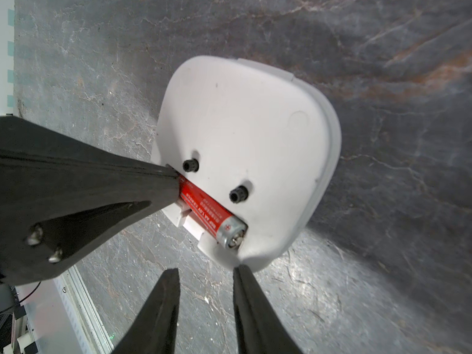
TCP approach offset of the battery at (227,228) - 0.011 m
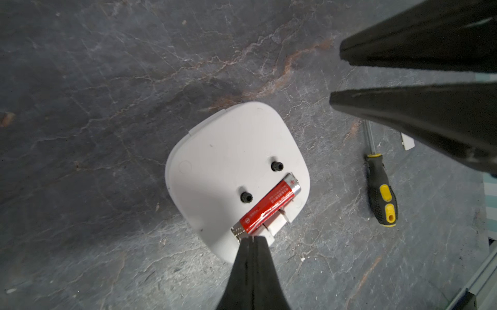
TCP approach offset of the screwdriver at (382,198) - 0.098 m
